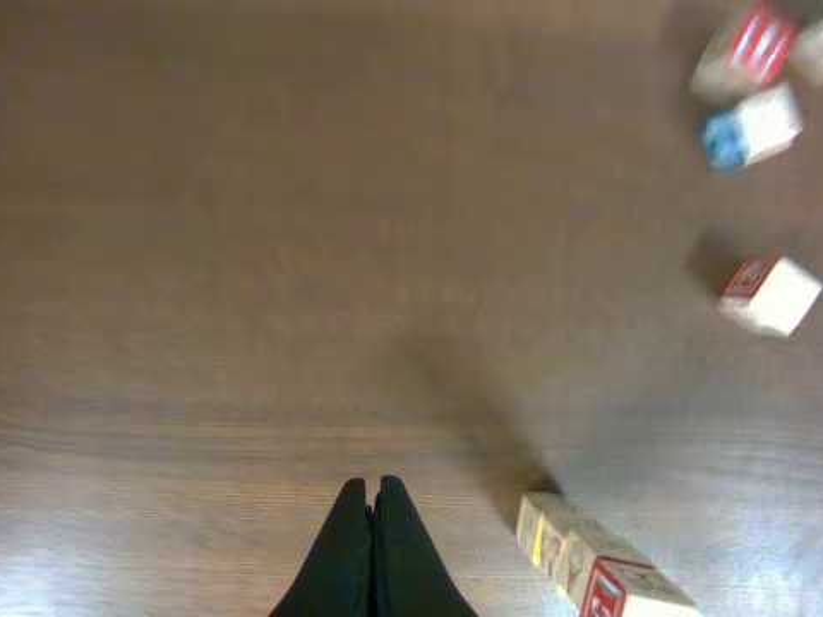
Query: Robot, how far are your fingertips from the block at pixel [772, 292]? In centimeters, please. A rough figure will do. Answer in JSON.
Result: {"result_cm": 31}
